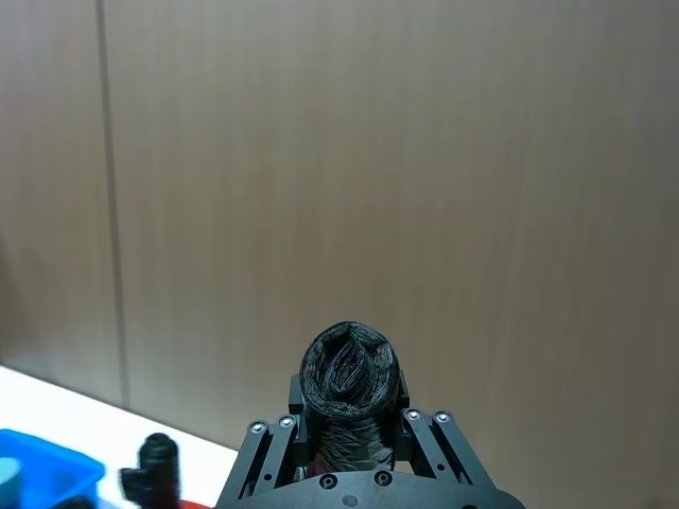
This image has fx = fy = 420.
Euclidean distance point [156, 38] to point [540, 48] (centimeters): 46.3
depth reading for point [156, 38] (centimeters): 54.2
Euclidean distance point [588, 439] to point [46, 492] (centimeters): 62.9
